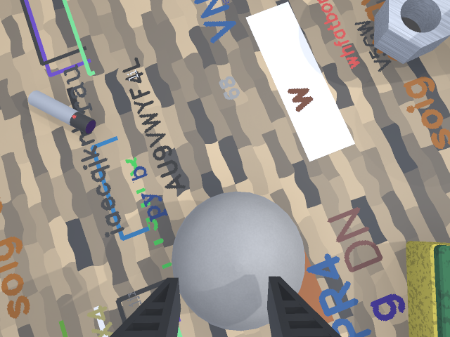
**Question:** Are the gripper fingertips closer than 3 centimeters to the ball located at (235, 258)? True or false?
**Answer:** true

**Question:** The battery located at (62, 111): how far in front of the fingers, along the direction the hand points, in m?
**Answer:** Roughly 0.104 meters.

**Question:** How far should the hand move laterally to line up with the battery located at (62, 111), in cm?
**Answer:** Estimate: 10.2 centimeters left.

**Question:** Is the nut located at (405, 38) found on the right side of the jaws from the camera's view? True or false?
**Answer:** true

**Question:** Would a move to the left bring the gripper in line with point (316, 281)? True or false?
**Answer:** false

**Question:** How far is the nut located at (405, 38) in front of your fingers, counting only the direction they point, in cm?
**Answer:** 10.9 centimeters from the fingertips.

